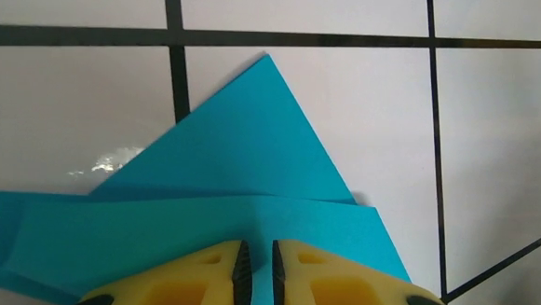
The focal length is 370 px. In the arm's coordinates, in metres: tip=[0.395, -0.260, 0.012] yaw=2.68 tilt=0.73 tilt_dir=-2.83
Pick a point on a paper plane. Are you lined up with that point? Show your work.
Paper plane: pixel (236, 166)
Going straight down, the gripper lands at: (255, 254)
Offset right in the picture ≈ -0.006 m
Offset up in the picture ≈ 0.023 m
Picture right, in the arm's axes = (cos(yaw), sin(yaw)) = (cos(2.68), sin(2.68)) = (-0.895, 0.445)
Picture up, in the arm's axes = (-sin(yaw), cos(yaw)) = (-0.445, -0.895)
Move = offset right × picture right + offset up × picture up = -0.006 × (-0.895, 0.445) + 0.023 × (-0.445, -0.895) = (-0.005, -0.023) m
New position = tip + move = (0.395, -0.260) + (-0.005, -0.023) = (0.390, -0.283) m
Distance to move = √((-0.005)² + (-0.023)²) = 0.024 m
Lined up (within 0.02 m)? 0.024 ≥ 0.02, so no
